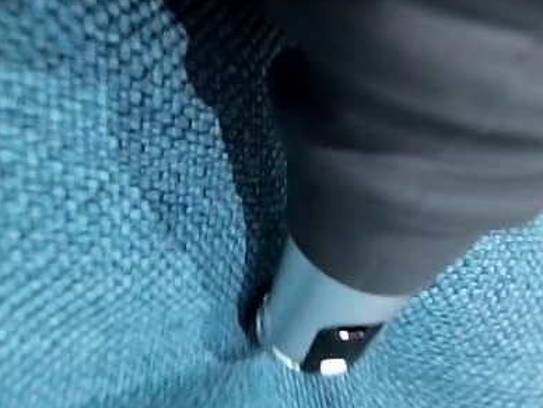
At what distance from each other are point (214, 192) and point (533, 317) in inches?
3.09

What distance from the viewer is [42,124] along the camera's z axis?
0.264 ft

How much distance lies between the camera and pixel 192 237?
3.70 inches

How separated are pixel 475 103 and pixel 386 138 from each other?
12mm

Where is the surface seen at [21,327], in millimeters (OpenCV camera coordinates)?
(-47, 23, 80)

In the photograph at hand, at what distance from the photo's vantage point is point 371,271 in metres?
0.08

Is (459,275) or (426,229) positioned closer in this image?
(426,229)

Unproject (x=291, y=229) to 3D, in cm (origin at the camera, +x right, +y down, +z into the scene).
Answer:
(0.4, 0.5, 8.4)

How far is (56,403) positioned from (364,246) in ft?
0.22

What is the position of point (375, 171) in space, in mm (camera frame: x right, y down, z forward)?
(16, -5, 67)

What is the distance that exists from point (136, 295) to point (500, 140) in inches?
2.81

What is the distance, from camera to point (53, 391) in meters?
0.08

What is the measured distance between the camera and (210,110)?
9.0 cm

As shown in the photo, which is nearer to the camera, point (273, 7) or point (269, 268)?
point (273, 7)

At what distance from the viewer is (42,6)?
0.08 m

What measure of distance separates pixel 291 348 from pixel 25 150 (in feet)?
0.22

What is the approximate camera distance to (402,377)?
0.11 metres

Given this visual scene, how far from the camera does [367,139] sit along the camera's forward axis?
66 millimetres

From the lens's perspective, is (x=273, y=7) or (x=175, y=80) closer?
(x=273, y=7)

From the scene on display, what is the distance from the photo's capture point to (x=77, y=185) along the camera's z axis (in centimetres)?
8.3
